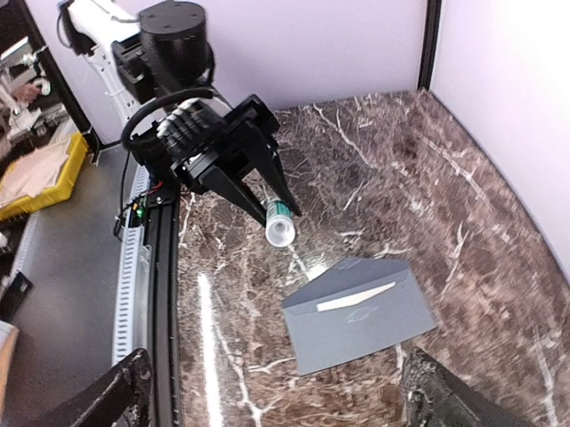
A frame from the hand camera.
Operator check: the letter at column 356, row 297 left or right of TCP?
right
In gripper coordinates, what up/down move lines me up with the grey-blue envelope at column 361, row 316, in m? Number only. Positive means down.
0.238
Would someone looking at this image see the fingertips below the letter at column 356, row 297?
yes
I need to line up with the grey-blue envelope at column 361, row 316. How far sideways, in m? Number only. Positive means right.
0.126
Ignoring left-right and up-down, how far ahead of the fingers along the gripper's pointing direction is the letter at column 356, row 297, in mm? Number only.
291
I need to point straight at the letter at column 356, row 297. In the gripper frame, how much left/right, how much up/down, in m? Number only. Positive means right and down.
(0.123, 0.225)
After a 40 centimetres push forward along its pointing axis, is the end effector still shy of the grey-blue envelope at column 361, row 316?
no
